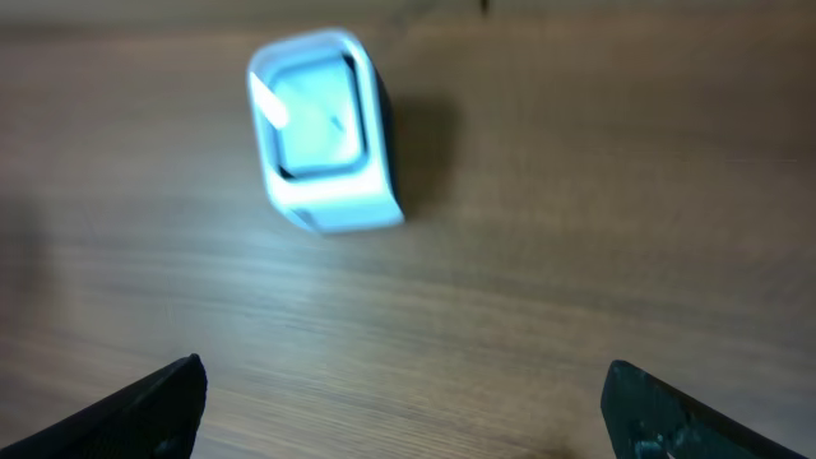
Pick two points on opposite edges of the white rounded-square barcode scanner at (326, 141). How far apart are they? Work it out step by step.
Actual span ≈ 14.6 cm
Edge pixels: (308, 34), (341, 231)
Span in pixels = sqrt((341 - 308)^2 + (231 - 34)^2) = 200 px
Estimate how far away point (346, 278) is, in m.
0.332
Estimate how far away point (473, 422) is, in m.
0.287
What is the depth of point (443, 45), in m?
0.352
